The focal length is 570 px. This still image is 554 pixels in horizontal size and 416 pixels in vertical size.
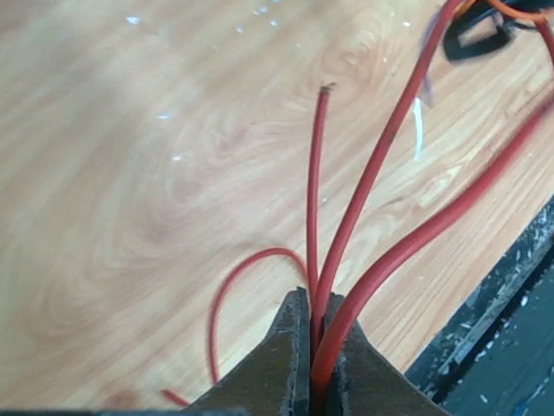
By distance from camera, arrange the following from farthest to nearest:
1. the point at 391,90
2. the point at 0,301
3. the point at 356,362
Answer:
the point at 391,90 → the point at 0,301 → the point at 356,362

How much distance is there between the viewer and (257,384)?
0.09 meters

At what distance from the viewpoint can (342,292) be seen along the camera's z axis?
0.992ft

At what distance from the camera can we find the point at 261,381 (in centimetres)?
8.8

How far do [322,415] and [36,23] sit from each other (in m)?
0.20

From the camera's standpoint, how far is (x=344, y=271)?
30.2 cm

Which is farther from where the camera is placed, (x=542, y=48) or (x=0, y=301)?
(x=542, y=48)

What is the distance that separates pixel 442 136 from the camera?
32.9 centimetres

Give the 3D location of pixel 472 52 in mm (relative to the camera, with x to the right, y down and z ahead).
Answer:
(117, -92, 336)

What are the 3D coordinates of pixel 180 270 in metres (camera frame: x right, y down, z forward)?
(-0.043, 0.028, 0.259)

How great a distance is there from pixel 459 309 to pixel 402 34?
170 millimetres

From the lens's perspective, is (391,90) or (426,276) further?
(426,276)

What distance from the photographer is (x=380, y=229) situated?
0.31 m

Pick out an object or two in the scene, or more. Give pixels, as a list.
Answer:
- red cables (359, 204)

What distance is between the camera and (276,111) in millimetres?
276

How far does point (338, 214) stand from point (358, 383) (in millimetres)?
214

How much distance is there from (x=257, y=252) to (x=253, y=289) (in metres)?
0.02

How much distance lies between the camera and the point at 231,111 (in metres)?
0.27
